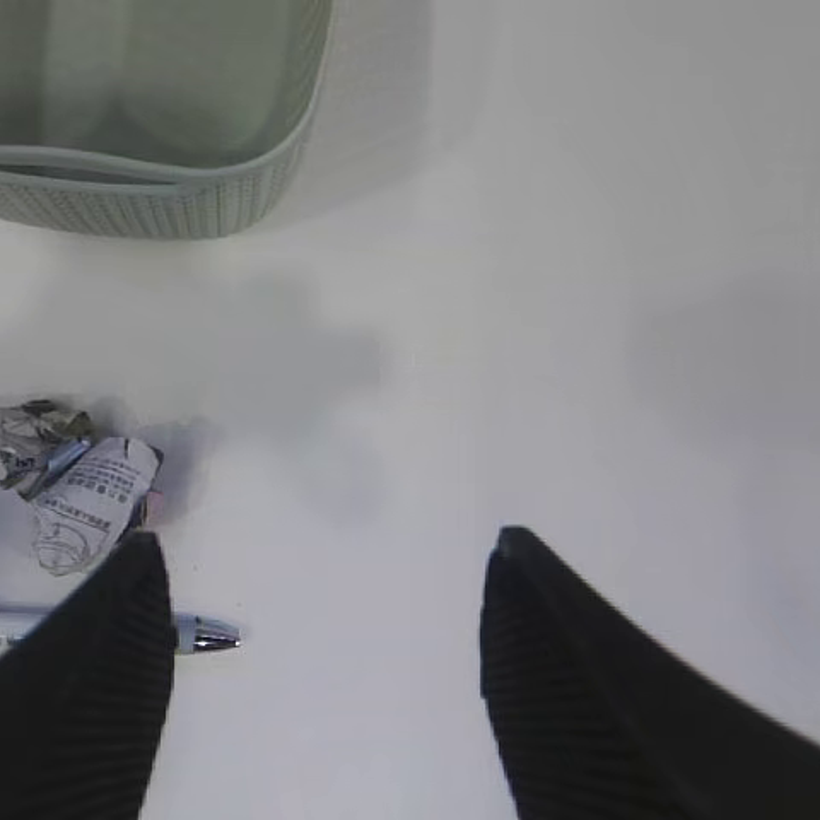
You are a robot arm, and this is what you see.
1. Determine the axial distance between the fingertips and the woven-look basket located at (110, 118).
0.26 m.
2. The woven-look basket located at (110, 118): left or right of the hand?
Left.
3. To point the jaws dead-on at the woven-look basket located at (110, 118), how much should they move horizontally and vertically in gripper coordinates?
Left: 0.08 m and up: 0.03 m.
